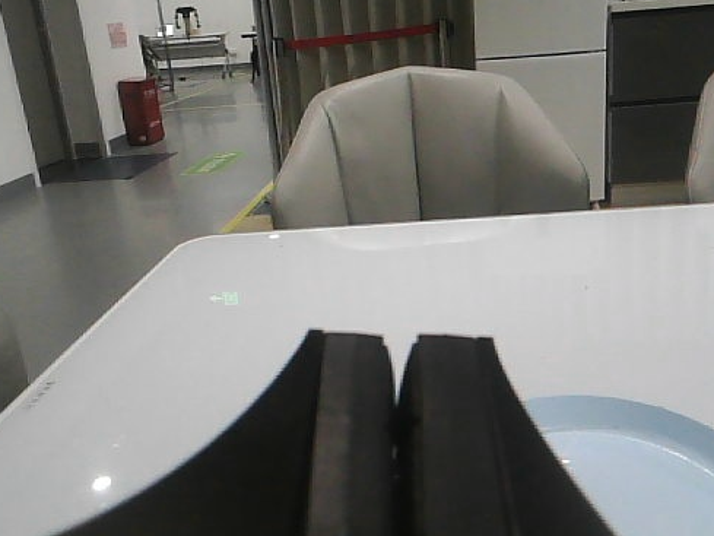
Operator: Is distance camera to the plate at (678,492) smaller than 0.3 metres?
Robot: Nope.
Operator: What's farther from the viewpoint: the point at (618,240) or the point at (396,339)?
Robot: The point at (618,240).
Operator: The plate at (678,492) from the point at (618,240), distance, in meters?
Robot: ~0.431 metres.
Operator: Quick one: depth of the point at (539,194), in meters?
Robot: ~1.092 metres.
Operator: depth of the point at (5,333)
[meters]
Robot: ~0.773 metres.
Operator: From where this photo was taken, how far away is the point at (107,351), in meters?
Robot: ~0.659 metres.
